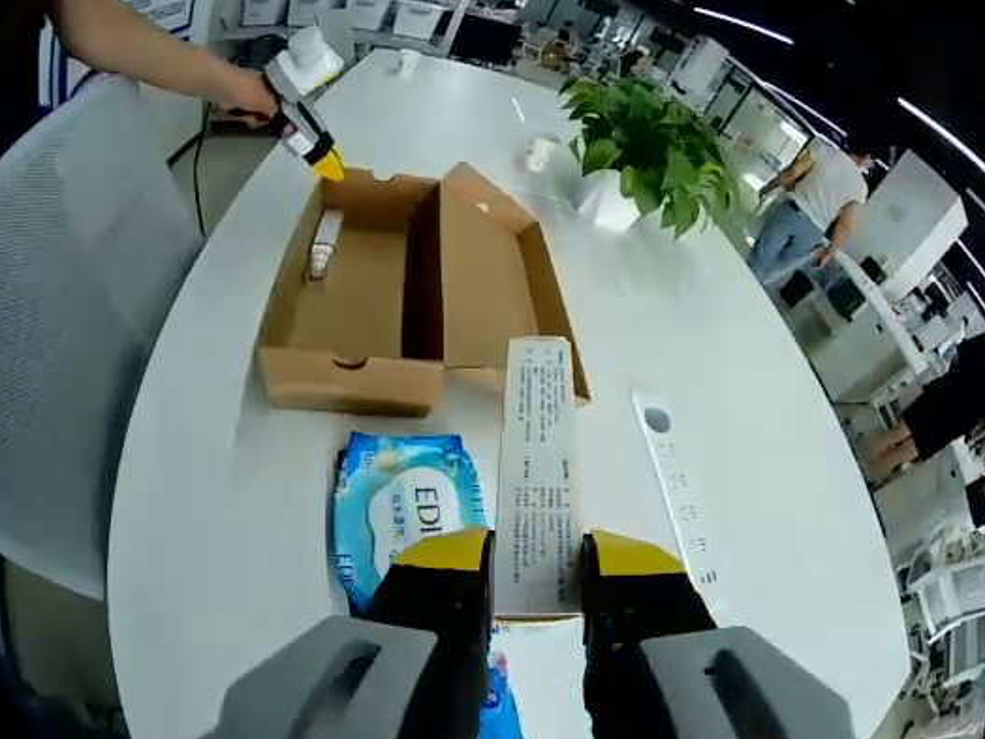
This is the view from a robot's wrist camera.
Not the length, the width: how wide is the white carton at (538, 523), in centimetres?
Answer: About 2.5 cm
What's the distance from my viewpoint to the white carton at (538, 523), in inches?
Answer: About 4.5 in
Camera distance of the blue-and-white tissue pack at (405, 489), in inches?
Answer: About 11.0 in
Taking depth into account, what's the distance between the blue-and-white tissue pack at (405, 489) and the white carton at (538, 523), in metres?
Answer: About 0.204 m
